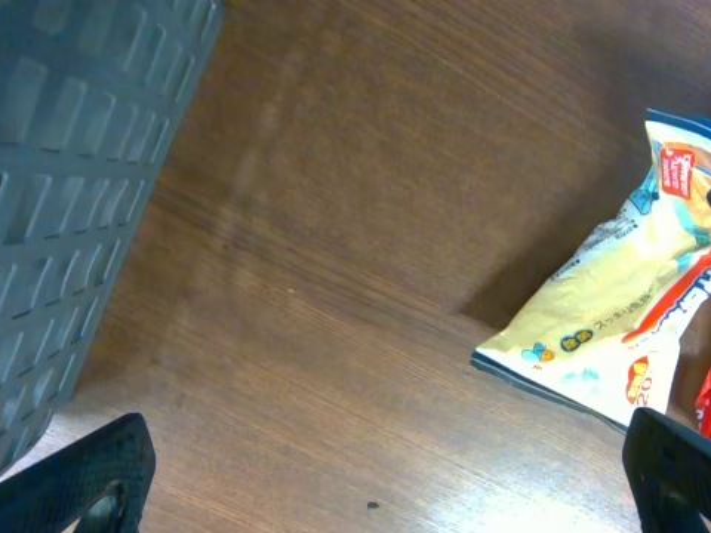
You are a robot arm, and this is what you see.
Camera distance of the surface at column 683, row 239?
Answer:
approx. 0.257 m
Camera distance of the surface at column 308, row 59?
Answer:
approx. 0.311 m
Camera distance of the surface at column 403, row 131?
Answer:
approx. 0.312 m
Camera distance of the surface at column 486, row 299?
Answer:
approx. 0.319 m
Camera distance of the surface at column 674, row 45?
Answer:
approx. 0.296 m
